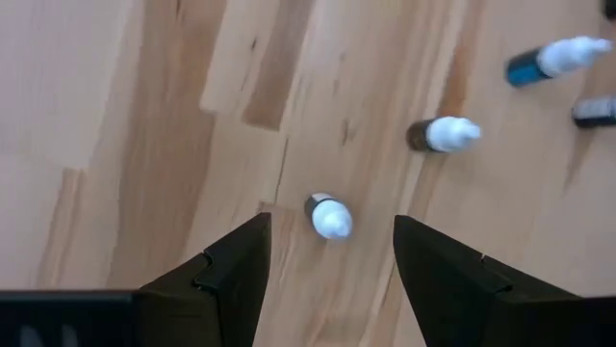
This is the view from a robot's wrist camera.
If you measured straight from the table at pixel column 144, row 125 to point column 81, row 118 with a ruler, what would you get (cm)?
3.0 centimeters
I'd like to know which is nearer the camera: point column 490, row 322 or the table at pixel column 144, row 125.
point column 490, row 322
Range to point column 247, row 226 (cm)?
9.3 centimeters
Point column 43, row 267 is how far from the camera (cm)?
16.0 centimeters
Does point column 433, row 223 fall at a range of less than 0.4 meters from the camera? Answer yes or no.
yes
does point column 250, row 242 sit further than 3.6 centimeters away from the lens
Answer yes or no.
yes
